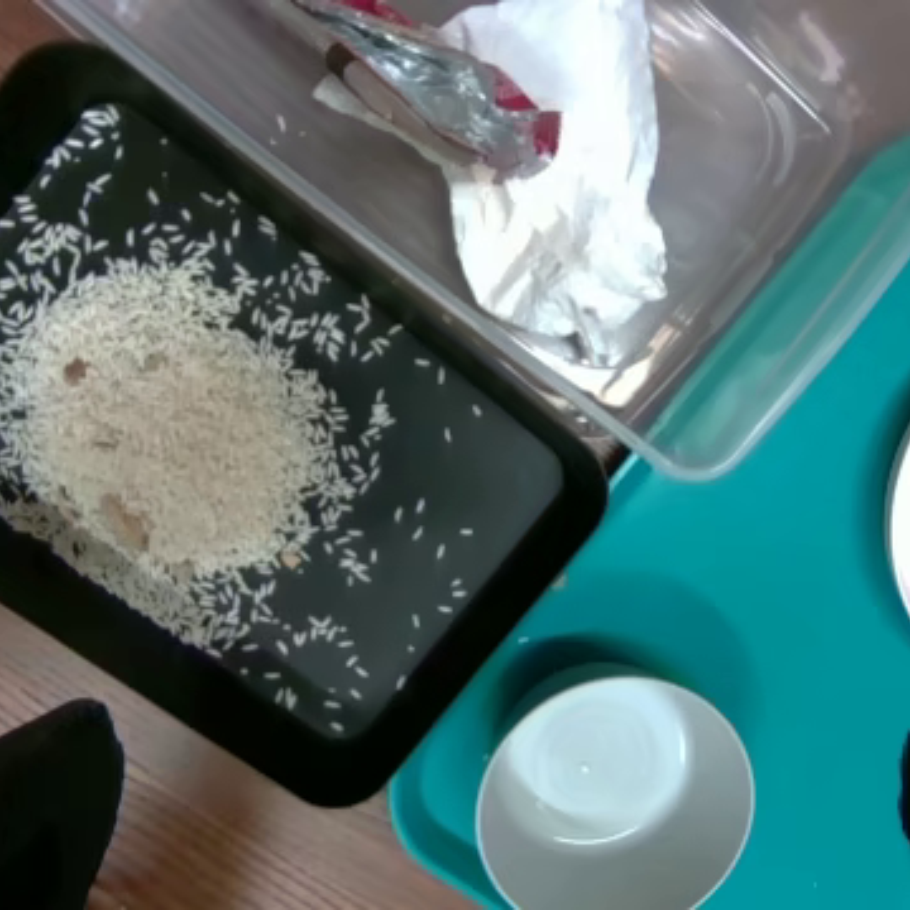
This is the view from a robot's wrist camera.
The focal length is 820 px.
<question>In end-effector terms, how much left/right and up/down until the tool tip points at the matte black tray near (329, 762) in centimetres? A rough figure will do. Use a full sentence.</question>
<answer>The sideways and vertical offset from the gripper's axis to the matte black tray near (329, 762) is 8 cm left and 21 cm down.</answer>
<question>Would moving the gripper 13 cm in its pointing direction leave it still before the matte black tray near (329, 762)? (Y/N)</question>
<answer>Y</answer>
